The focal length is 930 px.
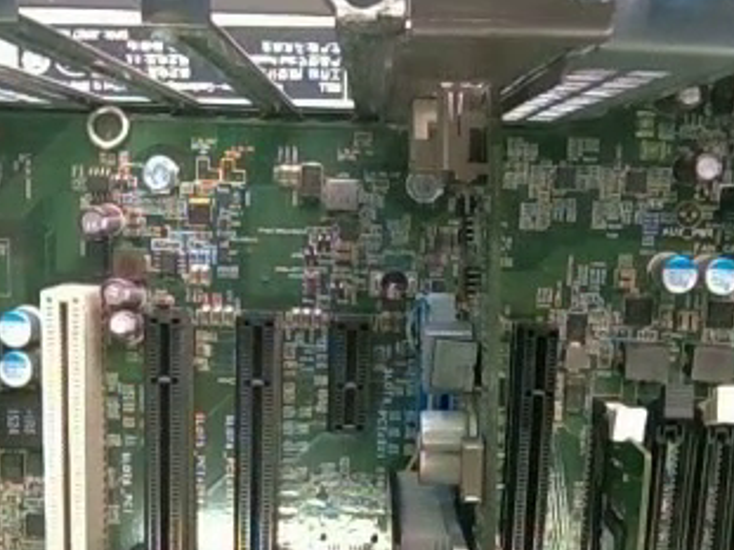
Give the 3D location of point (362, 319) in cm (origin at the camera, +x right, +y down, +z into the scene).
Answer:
(-0.1, 1.0, 20.7)

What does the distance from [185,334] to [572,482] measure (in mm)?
94

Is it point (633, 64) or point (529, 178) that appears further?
point (529, 178)

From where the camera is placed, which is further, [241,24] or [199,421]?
[199,421]

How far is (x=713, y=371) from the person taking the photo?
0.677 feet

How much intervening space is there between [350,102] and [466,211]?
0.124ft

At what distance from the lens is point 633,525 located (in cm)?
20.8

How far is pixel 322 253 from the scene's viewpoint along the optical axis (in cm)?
20.8

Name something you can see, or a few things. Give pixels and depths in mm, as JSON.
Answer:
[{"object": "motherboard", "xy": [284, 239], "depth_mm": 208}]

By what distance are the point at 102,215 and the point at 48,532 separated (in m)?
0.071

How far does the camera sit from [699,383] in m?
0.206

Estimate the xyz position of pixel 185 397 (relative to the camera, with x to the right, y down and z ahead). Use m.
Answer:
(-0.041, 0.028, 0.210)

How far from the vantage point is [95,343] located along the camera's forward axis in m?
0.205

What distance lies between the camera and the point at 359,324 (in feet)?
0.678

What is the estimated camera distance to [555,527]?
212mm

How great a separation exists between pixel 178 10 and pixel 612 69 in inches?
1.98

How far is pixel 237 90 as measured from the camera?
0.550 ft

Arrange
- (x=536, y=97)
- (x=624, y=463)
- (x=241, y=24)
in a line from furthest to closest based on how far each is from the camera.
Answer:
(x=624, y=463) > (x=536, y=97) > (x=241, y=24)
